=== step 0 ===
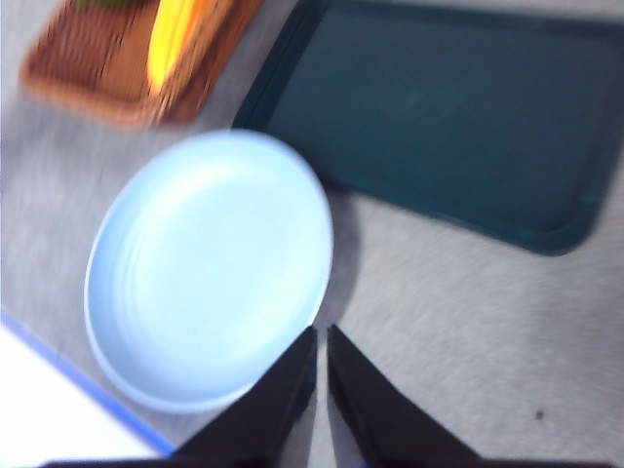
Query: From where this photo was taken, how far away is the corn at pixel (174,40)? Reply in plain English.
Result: Approximately 34.7 centimetres.
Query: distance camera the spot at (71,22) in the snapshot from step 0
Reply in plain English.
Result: Close to 41.2 centimetres.
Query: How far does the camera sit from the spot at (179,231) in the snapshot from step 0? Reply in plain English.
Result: Somewhere near 36.0 centimetres.
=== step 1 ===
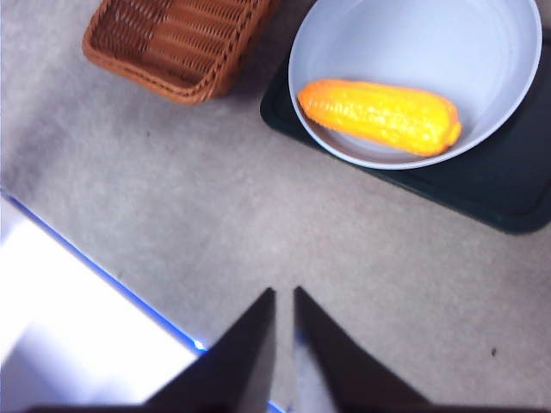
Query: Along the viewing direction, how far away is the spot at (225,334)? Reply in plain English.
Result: I'd estimate 8.9 centimetres.
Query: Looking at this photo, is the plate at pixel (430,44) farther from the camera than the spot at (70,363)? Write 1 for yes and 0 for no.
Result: 0
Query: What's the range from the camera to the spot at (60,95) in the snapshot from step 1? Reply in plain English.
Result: Approximately 51.2 centimetres.
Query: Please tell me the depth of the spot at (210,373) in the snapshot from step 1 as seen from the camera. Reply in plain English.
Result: Roughly 7.3 centimetres from the viewpoint.
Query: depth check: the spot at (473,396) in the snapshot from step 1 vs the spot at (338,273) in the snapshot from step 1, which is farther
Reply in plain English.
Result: The farther one is the spot at (338,273) in the snapshot from step 1.
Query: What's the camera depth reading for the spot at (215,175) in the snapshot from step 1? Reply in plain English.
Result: 39.8 centimetres or so.
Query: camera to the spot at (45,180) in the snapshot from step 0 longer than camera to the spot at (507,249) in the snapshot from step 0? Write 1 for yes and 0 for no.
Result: 1
